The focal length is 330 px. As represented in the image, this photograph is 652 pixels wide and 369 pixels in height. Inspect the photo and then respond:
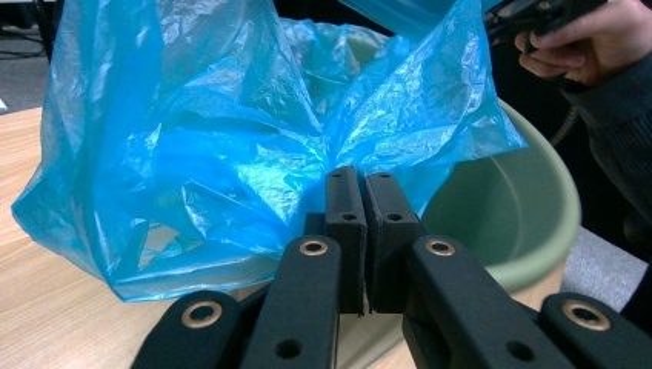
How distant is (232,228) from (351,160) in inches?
1.94

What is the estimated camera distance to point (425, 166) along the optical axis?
0.128m

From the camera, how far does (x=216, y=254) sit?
0.112 m

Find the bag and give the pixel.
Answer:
(232, 146)

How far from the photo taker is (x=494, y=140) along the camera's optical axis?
0.138 meters

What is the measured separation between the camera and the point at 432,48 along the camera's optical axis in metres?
0.145

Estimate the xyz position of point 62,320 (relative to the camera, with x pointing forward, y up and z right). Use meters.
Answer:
(0.247, -0.101, -0.197)

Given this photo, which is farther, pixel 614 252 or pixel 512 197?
pixel 614 252

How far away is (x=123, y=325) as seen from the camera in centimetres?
25.5

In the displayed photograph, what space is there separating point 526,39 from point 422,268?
0.269 meters

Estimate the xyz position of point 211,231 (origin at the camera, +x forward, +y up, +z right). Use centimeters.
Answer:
(11.2, -1.6, -3.9)

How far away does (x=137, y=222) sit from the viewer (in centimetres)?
10.7

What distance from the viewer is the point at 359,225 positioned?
0.257 feet

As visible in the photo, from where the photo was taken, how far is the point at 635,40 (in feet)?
0.807

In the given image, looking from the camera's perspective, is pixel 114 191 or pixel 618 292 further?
pixel 618 292

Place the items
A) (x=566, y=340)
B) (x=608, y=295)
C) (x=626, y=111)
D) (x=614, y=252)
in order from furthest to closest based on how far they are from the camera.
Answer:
(x=614, y=252) → (x=608, y=295) → (x=626, y=111) → (x=566, y=340)

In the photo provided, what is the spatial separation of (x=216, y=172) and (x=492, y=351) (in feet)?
0.315

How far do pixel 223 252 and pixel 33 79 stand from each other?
1.828m
